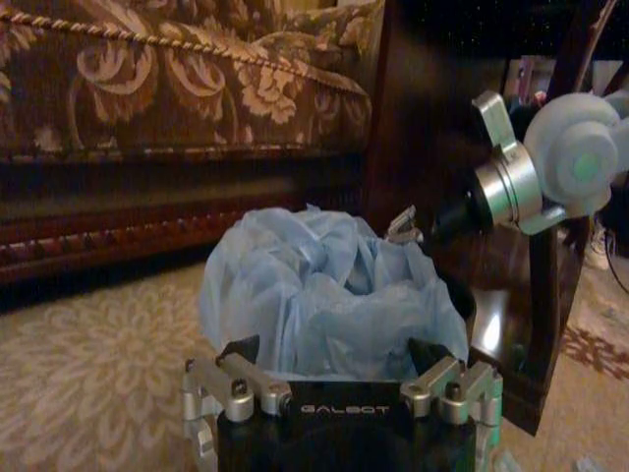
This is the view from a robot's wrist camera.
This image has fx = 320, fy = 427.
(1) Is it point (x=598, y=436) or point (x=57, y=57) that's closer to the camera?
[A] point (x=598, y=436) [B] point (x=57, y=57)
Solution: B
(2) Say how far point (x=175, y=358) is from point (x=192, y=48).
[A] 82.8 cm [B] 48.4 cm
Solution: B
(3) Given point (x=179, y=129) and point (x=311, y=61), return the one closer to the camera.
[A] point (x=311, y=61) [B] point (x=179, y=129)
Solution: B
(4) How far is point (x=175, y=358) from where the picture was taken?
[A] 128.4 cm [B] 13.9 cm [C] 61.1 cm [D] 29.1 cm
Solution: C
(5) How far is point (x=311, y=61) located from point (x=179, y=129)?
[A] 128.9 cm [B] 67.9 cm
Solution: B
